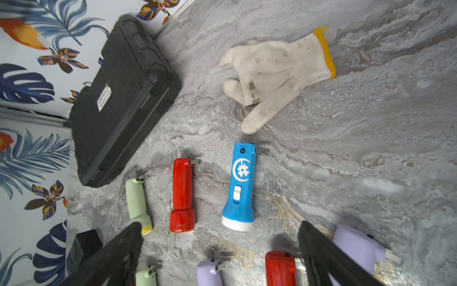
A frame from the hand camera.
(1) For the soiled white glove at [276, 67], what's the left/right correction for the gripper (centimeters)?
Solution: right 8.4 cm
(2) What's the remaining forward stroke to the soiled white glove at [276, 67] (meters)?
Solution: 0.207 m
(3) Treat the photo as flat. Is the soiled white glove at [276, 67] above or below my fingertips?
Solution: above
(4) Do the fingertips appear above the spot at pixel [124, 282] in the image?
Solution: yes
